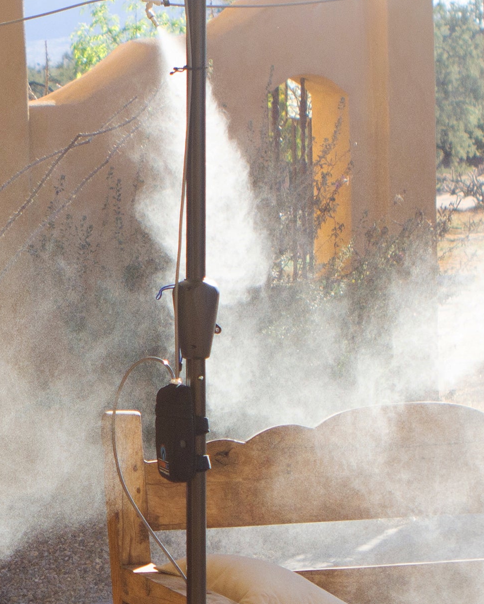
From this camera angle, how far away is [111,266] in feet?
25.2

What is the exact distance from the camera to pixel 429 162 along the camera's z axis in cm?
1012

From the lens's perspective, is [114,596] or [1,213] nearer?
[114,596]

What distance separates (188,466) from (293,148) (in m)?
6.73

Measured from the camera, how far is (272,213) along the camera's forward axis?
27.9 ft

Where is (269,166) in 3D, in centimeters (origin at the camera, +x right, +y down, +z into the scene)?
(15, -71, 861)

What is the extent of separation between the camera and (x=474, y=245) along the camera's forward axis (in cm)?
2180

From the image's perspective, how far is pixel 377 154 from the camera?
9.98 metres

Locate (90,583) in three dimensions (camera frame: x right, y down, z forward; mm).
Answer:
(-570, 1064, 6074)

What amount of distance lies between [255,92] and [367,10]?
4.01ft

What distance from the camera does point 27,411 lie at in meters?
7.24

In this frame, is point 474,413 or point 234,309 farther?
point 234,309

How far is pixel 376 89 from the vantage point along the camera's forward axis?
394 inches

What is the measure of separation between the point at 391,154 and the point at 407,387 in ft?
5.95

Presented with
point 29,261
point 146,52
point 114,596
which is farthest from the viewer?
point 146,52

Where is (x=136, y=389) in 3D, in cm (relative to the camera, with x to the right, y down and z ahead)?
(-48, 40, 736)

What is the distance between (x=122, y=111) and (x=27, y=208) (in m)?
0.98

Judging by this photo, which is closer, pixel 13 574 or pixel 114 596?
pixel 114 596

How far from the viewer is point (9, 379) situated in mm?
7237

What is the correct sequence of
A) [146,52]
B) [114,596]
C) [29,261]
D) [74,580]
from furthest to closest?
[146,52] → [29,261] → [74,580] → [114,596]

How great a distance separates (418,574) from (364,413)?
410mm

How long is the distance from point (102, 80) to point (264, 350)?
170 cm

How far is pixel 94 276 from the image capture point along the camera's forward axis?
755 cm
